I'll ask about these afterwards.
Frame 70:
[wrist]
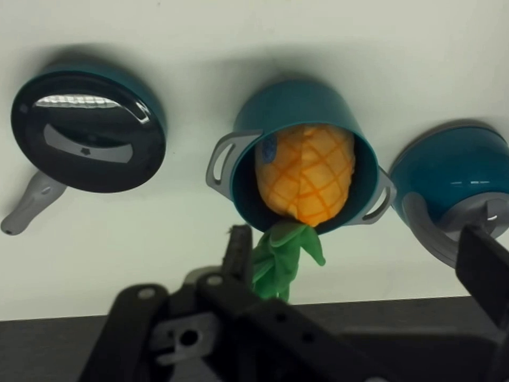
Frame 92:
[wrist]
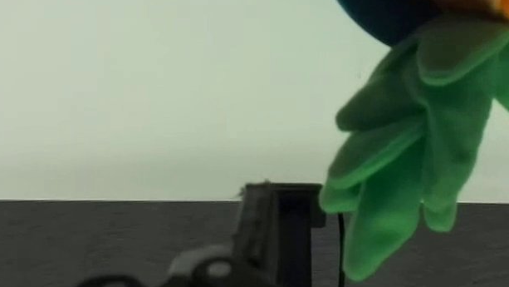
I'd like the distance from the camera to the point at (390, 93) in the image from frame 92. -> 165 mm
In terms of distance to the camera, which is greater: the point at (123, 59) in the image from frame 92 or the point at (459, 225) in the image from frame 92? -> the point at (459, 225) in the image from frame 92
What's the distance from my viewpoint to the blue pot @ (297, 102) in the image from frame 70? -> 281 mm
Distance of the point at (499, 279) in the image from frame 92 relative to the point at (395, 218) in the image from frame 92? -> 737 mm
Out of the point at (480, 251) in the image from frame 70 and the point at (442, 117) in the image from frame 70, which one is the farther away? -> the point at (442, 117) in the image from frame 70
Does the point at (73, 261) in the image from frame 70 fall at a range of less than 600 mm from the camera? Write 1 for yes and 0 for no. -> 1
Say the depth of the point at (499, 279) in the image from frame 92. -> 820 mm
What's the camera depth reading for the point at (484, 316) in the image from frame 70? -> 963 mm
